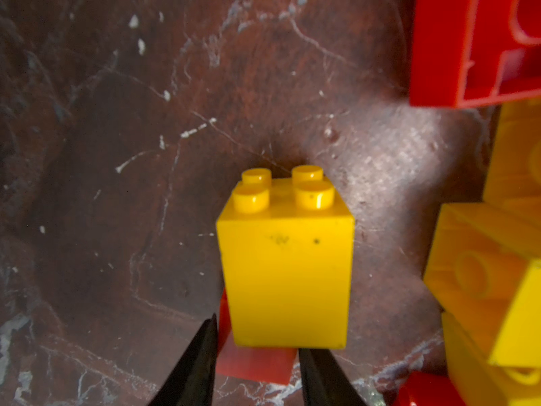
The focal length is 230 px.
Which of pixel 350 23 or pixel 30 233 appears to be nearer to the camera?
pixel 350 23

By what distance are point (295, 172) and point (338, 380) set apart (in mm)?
56

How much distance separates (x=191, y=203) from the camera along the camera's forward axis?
8.7cm

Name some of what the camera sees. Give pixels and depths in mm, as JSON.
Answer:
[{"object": "red lego", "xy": [497, 52], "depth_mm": 50}, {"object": "yellow lego", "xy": [285, 274], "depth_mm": 58}]

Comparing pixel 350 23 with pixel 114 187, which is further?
pixel 114 187

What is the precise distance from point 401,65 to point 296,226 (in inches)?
2.21

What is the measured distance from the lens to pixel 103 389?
5.16 inches

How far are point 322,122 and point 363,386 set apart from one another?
123 mm

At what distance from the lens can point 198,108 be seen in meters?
0.075

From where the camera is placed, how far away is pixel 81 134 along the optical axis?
0.259ft

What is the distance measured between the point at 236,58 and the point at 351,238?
5.9 centimetres

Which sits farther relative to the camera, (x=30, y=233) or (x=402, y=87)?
(x=30, y=233)

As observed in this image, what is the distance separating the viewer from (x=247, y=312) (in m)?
0.063

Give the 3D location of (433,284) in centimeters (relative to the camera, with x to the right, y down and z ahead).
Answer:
(6.0, 2.8, 8.8)

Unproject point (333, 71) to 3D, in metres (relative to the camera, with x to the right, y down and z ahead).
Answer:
(0.019, -0.037, 0.070)

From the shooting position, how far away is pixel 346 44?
67mm

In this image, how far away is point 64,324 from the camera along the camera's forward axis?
0.372 ft

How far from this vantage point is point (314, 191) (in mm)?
54
